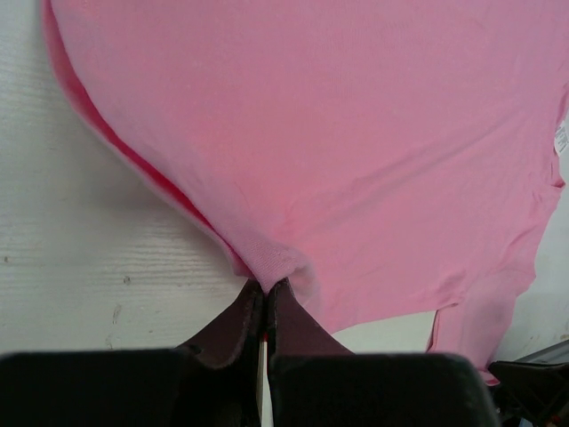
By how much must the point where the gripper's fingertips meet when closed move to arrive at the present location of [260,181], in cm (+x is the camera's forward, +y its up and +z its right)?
(10.6, 5.0, -1.3)

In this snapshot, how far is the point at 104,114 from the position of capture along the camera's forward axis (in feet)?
0.60

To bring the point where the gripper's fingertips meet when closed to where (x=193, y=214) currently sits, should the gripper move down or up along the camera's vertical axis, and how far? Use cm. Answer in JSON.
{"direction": "up", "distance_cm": 2.5}

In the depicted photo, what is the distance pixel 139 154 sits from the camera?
198 millimetres

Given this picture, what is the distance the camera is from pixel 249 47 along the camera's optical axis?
0.762ft

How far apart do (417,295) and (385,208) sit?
11.8cm

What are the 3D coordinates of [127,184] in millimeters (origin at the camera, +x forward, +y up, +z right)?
(207, 19, -98)

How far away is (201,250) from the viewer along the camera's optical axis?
23.9cm

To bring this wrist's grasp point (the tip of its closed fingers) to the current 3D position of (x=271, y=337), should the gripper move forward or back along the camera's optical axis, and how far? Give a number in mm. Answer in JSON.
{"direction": "back", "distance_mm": 67}

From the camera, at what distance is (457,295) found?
424mm

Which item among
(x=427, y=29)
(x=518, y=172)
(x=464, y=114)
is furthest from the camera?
(x=518, y=172)

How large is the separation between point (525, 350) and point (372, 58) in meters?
0.56

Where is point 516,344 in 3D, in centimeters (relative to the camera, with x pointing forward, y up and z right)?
(54.8, -20.5, 36.1)

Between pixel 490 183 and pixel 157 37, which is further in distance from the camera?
pixel 490 183

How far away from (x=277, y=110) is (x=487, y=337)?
447 mm

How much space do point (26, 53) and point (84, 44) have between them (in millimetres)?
27

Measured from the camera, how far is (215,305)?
252 mm

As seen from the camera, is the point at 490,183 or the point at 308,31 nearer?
the point at 308,31

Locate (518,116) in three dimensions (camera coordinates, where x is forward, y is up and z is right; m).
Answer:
(0.432, 0.126, 0.288)

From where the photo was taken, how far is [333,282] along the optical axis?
310mm

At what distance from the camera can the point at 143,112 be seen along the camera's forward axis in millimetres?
201

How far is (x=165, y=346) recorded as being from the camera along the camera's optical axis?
237mm

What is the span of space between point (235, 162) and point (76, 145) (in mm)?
95

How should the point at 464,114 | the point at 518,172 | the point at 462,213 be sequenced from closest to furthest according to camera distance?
1. the point at 464,114
2. the point at 462,213
3. the point at 518,172

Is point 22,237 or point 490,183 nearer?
point 22,237

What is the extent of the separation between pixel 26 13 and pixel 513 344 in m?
0.68

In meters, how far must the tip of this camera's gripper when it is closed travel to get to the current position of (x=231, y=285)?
0.12
